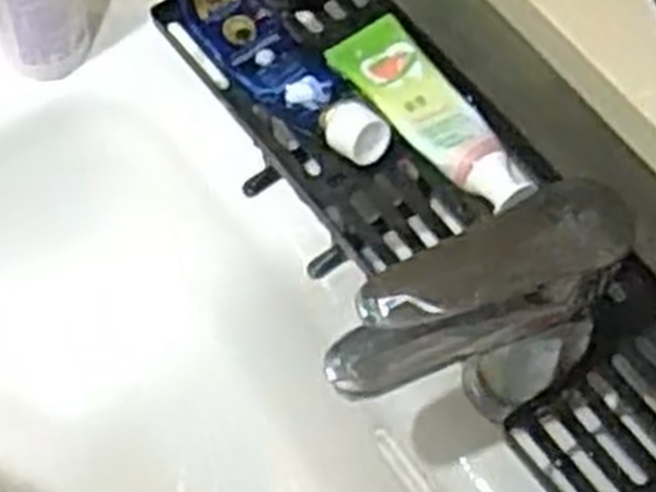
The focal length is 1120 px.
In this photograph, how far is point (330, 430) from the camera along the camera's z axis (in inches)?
27.63

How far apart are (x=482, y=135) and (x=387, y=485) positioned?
248 millimetres

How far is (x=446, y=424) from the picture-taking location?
59.9 cm

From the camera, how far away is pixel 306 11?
61.8 centimetres

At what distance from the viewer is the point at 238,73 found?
0.593 metres

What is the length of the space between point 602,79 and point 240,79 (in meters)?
0.302

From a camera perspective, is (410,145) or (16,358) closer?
(410,145)

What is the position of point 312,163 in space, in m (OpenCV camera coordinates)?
(-0.008, -0.041, 0.563)

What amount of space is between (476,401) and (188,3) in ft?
0.857

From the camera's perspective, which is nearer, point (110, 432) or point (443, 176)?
point (443, 176)

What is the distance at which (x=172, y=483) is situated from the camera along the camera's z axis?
27.97 inches

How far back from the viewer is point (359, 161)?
0.553 m

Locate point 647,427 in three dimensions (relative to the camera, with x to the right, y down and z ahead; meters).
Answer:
(0.145, 0.083, 0.506)

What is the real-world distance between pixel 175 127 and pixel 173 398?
0.568 feet

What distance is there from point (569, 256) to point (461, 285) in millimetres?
45

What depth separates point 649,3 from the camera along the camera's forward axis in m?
0.329

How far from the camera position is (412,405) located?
1.974 feet

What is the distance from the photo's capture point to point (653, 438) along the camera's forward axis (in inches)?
19.83

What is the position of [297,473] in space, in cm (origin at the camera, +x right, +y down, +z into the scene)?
(-1.9, 14.4, 70.3)

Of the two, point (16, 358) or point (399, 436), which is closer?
point (399, 436)

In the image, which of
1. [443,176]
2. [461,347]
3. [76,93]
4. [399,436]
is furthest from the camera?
[76,93]

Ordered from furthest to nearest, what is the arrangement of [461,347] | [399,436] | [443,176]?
1. [399,436]
2. [443,176]
3. [461,347]

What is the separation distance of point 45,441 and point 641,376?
38.5 cm
